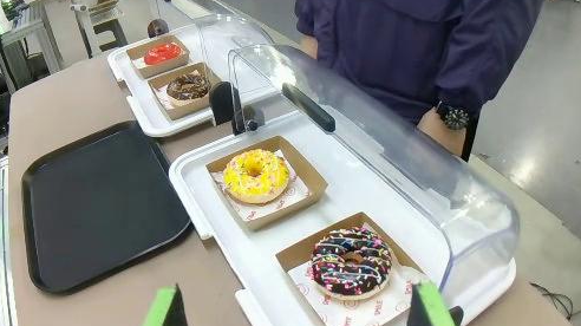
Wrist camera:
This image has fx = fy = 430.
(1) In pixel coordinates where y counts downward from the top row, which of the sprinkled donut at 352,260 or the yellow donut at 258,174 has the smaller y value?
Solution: the yellow donut
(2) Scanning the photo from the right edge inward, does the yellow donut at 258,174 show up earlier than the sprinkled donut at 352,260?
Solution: no
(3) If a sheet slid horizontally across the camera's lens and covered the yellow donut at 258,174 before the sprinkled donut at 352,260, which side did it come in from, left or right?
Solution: left
